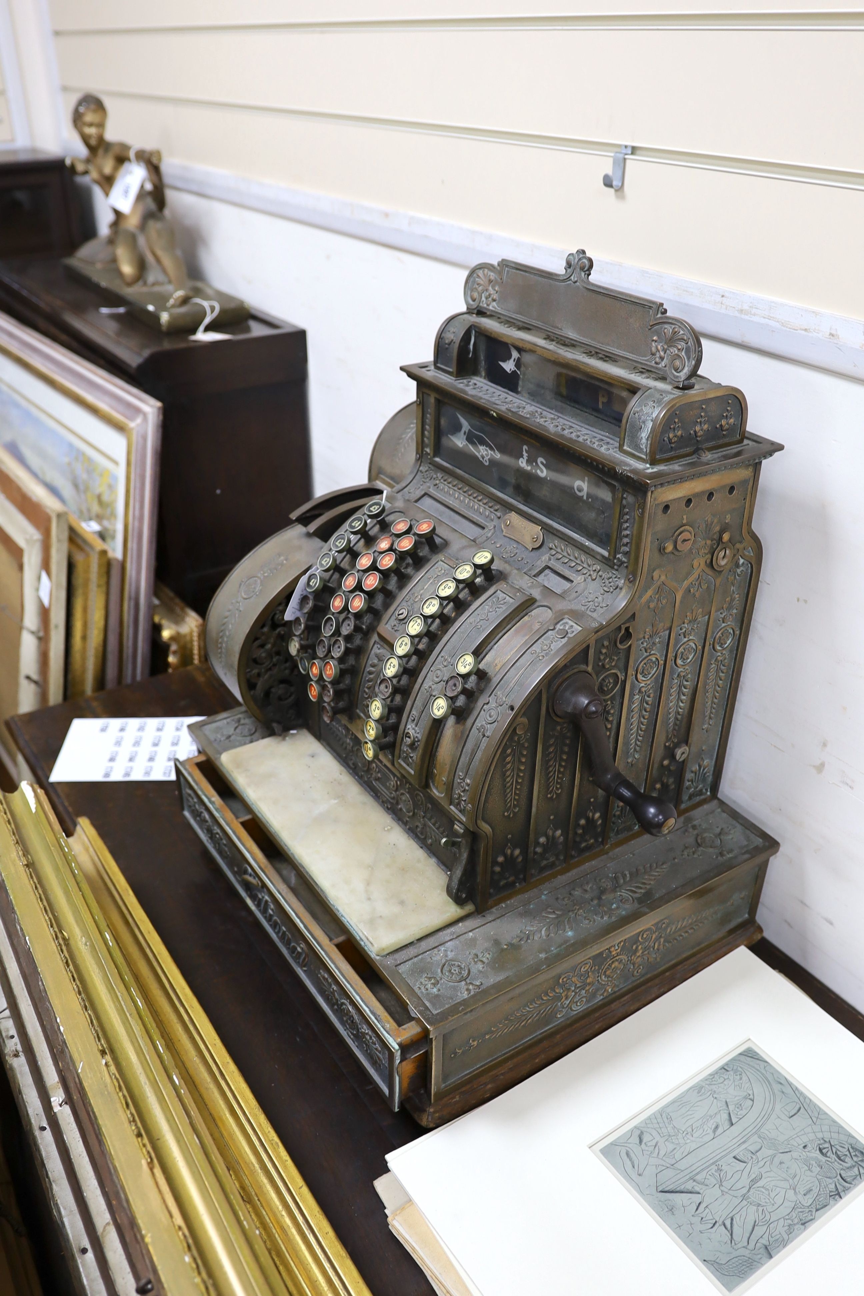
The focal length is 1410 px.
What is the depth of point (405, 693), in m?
1.171
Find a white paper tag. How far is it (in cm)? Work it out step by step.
Pixel: (125, 749)
Endpoints: (55, 762), (193, 739)
Size in pixels = sqrt((193 - 55)^2 + (762 - 739)^2) = 140 px
Actual size ≈ 15.0 cm
Depth = focal length * actual size / size in pixels = 1410 * 15.0 / 140 = 151.1 cm
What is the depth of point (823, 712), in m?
1.220
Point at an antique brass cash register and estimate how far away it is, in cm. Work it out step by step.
Pixel: (503, 699)
Endpoints: (412, 1107), (587, 258)
Size in pixels = sqrt((587 - 412)^2 + (1107 - 258)^2) = 867 px
Actual size ≈ 72.4 cm
Depth = focal length * actual size / size in pixels = 1410 * 72.4 / 867 = 117.7 cm
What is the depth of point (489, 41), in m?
1.353
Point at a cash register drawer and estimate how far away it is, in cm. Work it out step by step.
Pixel: (307, 935)
Endpoints: (180, 763), (419, 1090)
Size in pixels = sqrt((419 - 180)^2 + (1090 - 763)^2) = 405 px
Actual size ≈ 34.4 cm
Depth = focal length * actual size / size in pixels = 1410 * 34.4 / 405 = 119.8 cm
